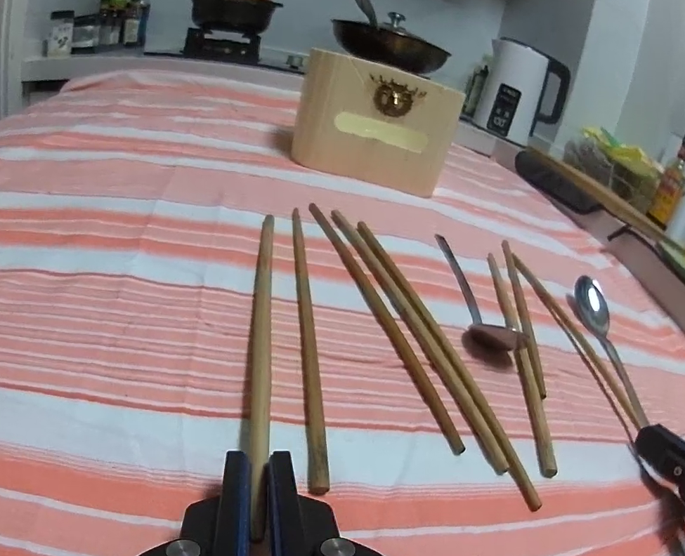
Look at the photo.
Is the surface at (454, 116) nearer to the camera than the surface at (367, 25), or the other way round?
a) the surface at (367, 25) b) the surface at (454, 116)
b
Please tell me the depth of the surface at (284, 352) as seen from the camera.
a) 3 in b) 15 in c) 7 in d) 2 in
c
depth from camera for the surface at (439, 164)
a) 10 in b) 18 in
b
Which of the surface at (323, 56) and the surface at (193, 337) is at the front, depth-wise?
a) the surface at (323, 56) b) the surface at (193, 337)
b
